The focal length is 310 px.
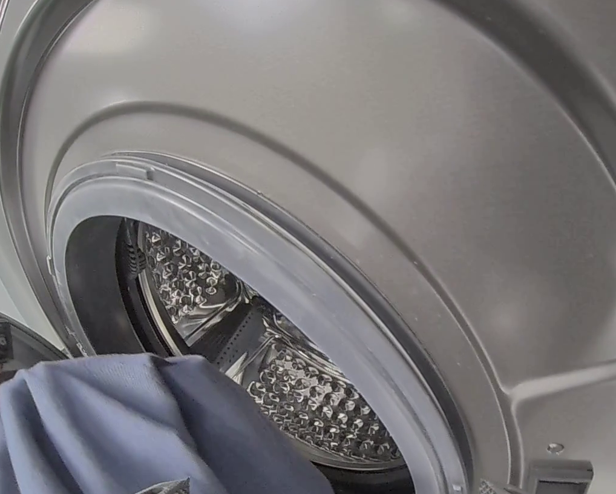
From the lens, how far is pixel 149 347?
30.2 cm

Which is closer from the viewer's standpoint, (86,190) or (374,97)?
(374,97)

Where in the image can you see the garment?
[203,466]

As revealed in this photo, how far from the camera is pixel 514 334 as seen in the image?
0.063m

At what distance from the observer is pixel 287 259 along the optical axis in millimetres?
85

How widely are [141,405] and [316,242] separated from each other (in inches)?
5.26

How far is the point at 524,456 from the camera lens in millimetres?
71

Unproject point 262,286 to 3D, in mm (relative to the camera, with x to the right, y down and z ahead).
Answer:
(-13, 11, 91)

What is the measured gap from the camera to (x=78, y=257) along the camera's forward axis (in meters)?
0.188

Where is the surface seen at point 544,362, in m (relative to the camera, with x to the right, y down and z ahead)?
(0.057, 0.025, 0.060)

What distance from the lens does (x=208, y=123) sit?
3.41 inches

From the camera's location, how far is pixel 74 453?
0.110 meters

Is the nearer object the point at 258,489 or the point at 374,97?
the point at 374,97

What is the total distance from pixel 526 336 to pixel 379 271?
0.039m

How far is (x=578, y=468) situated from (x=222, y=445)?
16.8cm

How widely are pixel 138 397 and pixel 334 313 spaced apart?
0.420ft

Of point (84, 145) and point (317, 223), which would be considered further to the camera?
point (84, 145)

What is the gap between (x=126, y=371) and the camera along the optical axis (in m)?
0.149
